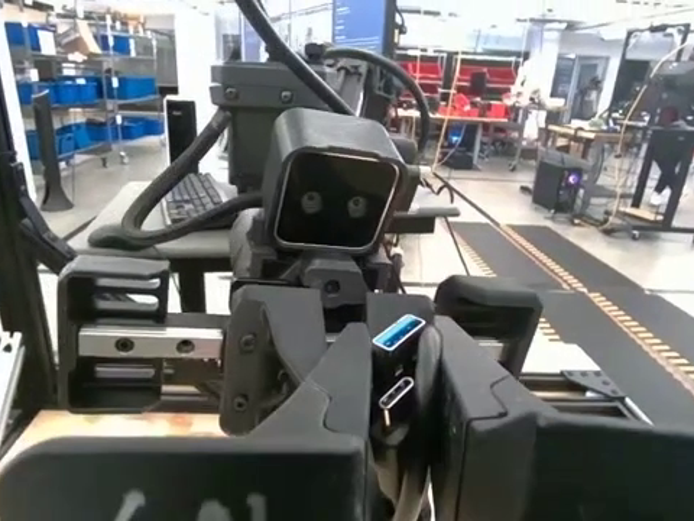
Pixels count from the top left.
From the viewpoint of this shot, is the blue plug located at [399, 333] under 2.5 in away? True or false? False
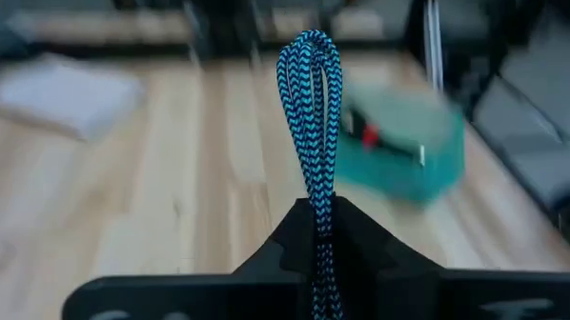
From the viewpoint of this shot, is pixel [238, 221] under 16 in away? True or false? True
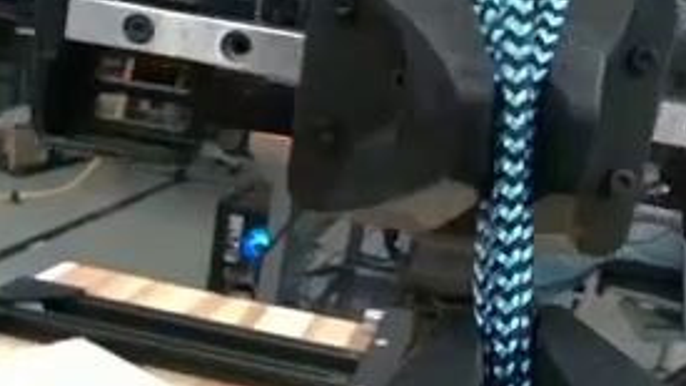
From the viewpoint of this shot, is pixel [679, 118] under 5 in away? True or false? False
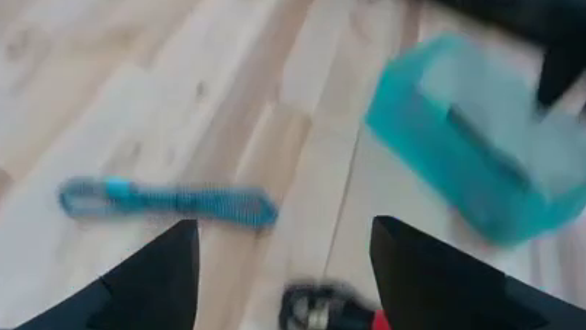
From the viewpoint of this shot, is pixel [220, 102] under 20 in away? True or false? True
